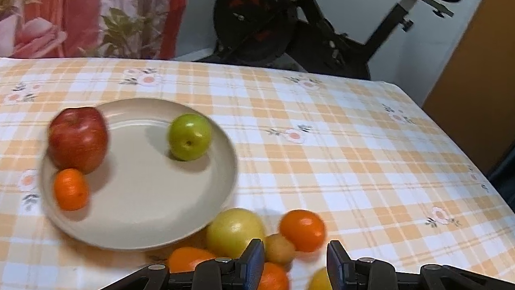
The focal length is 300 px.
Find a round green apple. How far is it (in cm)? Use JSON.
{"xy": [191, 132], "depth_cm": 27.2}
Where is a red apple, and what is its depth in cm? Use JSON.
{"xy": [79, 137], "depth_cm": 20.4}
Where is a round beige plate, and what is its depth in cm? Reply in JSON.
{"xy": [150, 200], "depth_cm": 25.0}
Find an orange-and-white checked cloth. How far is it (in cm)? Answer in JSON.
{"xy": [351, 152], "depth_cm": 40.1}
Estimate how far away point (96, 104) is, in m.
0.318
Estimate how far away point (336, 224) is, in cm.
30.2
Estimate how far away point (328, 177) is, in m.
0.351
